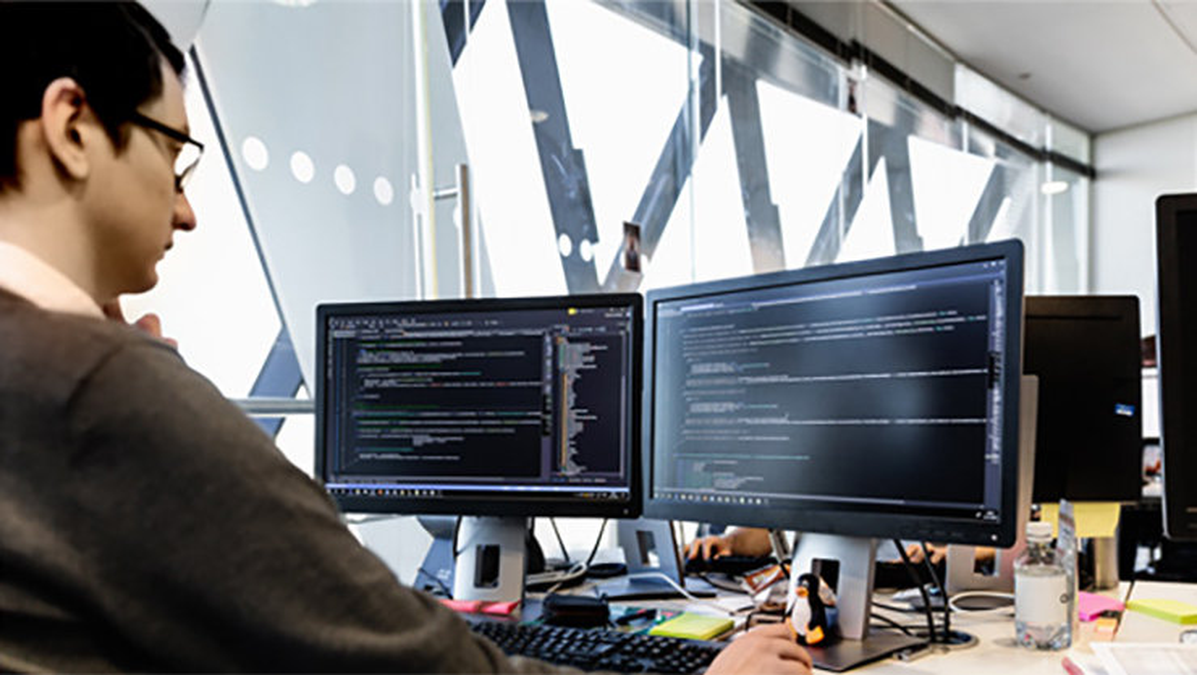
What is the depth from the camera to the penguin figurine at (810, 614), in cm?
122.8
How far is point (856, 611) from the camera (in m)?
1.258
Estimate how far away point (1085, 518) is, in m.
1.613
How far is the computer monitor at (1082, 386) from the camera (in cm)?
162.5
